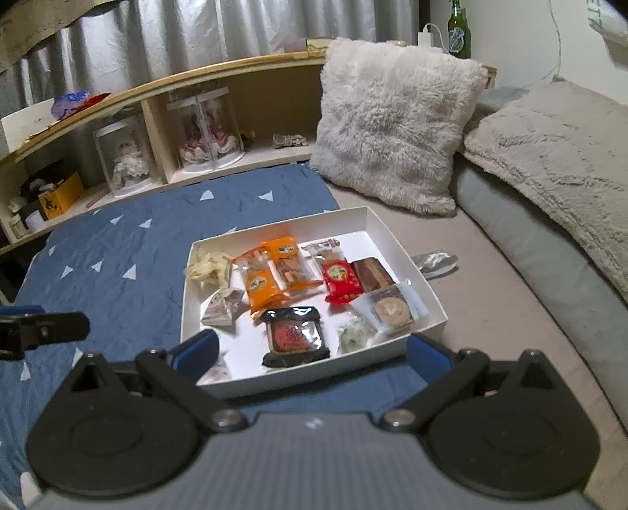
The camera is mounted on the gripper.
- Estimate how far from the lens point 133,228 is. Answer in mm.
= 580
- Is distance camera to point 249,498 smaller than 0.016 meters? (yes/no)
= no
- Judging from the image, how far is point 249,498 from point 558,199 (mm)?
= 512
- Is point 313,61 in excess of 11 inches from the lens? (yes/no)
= yes
